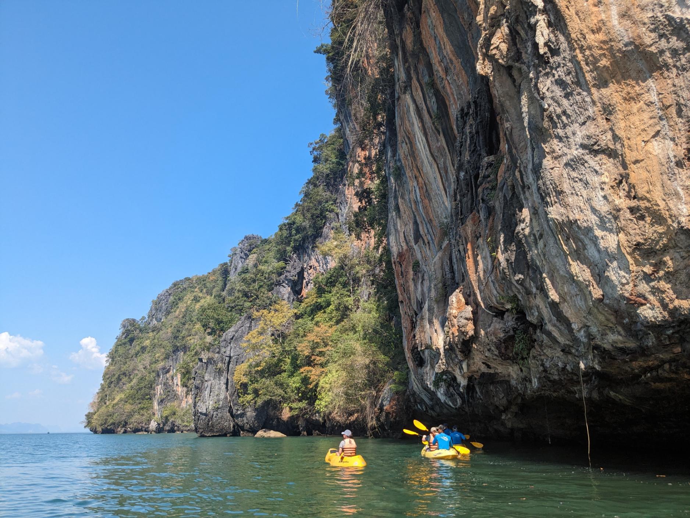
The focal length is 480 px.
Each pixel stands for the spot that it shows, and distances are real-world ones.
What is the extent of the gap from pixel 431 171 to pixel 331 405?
15993 millimetres

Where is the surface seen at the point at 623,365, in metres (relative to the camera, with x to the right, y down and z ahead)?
(5.58, 2.13, 9.60)

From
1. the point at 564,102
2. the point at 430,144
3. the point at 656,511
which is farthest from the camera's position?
the point at 430,144

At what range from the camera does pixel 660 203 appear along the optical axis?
24.2ft

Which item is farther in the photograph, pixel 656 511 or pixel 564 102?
pixel 564 102

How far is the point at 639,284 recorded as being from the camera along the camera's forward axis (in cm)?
782

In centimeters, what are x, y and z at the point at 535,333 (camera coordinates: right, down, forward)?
(456, 179, 1146)

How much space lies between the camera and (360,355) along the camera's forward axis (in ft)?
88.9

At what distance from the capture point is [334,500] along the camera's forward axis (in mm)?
8922

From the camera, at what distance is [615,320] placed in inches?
335

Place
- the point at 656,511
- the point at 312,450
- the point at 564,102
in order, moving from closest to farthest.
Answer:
the point at 656,511, the point at 564,102, the point at 312,450

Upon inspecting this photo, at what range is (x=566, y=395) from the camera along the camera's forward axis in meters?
12.7

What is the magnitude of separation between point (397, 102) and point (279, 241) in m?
37.6

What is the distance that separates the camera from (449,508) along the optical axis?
793 centimetres

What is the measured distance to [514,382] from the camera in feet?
46.2

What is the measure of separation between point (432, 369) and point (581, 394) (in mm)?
7064

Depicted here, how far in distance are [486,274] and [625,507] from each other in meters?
6.08

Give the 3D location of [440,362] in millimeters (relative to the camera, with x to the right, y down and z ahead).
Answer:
(3258, 3542, 16422)

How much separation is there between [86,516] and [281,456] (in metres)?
10.9

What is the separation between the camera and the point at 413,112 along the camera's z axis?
17.8 metres

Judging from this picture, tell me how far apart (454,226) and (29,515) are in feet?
41.2

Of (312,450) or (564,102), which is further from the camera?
(312,450)

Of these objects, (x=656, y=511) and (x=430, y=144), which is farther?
(x=430, y=144)
